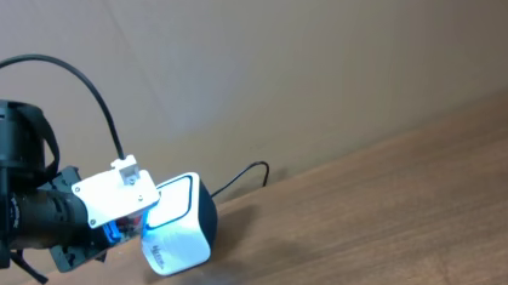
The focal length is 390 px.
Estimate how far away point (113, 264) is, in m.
0.641
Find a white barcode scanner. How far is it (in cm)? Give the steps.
Pixel: (182, 218)
Edge pixels: (142, 237), (216, 210)
Size in pixels = √((216 − 142)² + (237 − 210)²) = 79 px
Real size ≈ 10.8 cm
Depth = focal length × real size ÷ size in pixels = 390 × 10.8 ÷ 79 = 53.3 cm
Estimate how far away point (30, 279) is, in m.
0.754
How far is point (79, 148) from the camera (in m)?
0.650
